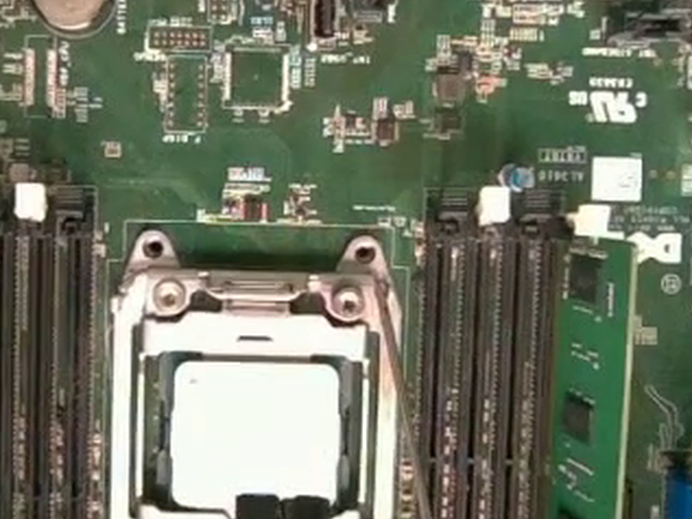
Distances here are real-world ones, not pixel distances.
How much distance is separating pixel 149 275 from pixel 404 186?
0.071 meters

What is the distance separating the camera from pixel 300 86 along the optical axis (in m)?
0.226

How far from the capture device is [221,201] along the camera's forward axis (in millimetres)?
226

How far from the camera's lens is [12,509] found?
0.227 meters

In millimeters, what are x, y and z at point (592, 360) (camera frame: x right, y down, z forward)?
(58, 24, 219)

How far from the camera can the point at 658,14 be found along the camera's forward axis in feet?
0.751

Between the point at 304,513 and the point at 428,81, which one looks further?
the point at 428,81

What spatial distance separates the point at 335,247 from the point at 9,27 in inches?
4.08

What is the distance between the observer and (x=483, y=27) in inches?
9.05

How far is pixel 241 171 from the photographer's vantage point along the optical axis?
22.6 cm

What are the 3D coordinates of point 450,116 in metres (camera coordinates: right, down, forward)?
(0.027, -0.038, 0.230)

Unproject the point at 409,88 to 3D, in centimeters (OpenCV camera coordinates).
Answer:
(1.6, -4.5, 22.9)

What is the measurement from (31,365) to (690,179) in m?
0.181

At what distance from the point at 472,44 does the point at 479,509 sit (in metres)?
0.123

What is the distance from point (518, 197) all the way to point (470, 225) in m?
0.014

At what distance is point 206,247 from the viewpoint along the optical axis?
22.7cm

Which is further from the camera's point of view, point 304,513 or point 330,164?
point 330,164

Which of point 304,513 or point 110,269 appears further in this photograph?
point 110,269

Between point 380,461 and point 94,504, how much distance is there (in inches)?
3.05

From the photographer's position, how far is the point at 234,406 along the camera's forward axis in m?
0.224

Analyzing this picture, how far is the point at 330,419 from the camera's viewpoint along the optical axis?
0.746 feet
